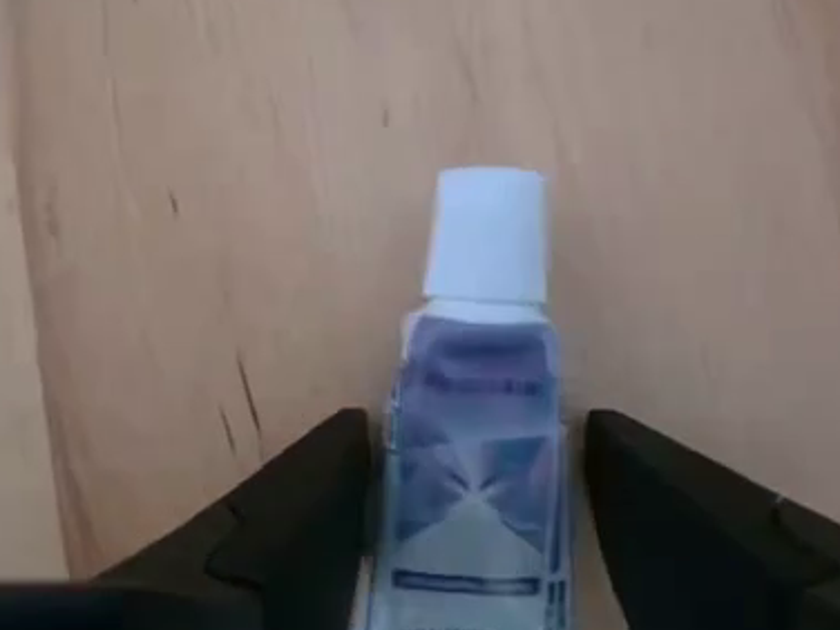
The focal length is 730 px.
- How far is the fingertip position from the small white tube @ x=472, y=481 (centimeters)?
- 2.7cm
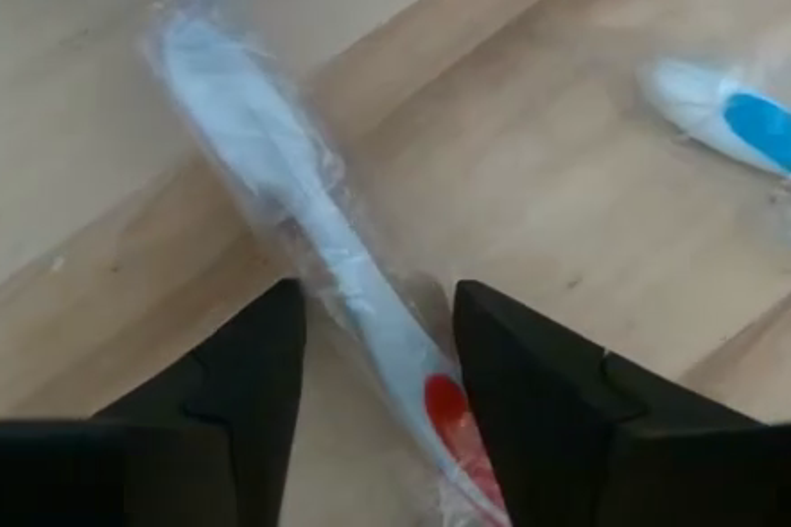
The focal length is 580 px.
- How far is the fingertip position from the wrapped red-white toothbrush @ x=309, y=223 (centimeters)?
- 2.3cm
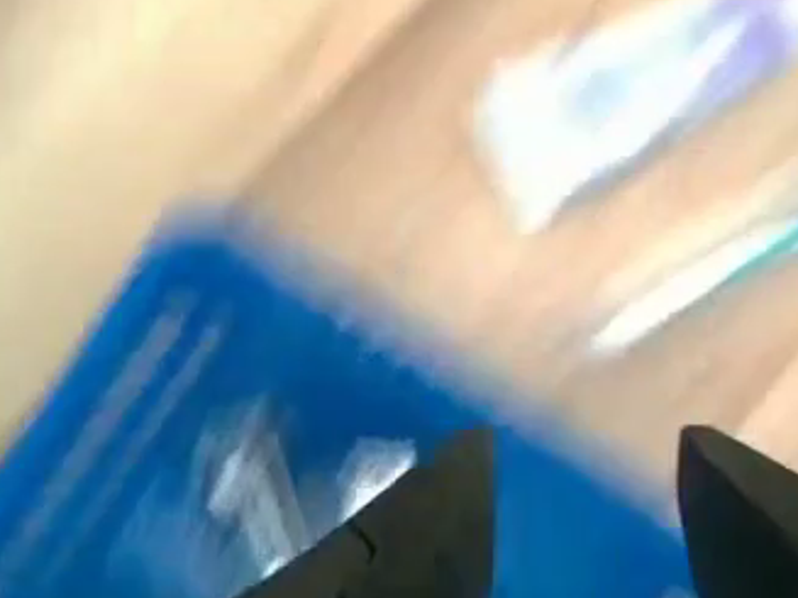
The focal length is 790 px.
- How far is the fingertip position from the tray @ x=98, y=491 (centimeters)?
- 13.5cm
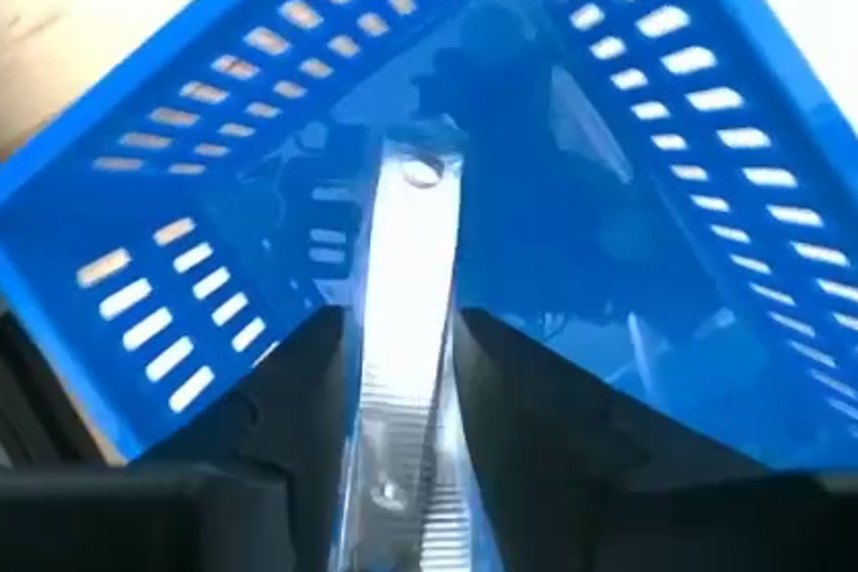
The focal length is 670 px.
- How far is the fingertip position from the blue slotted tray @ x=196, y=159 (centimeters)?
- 5.7cm
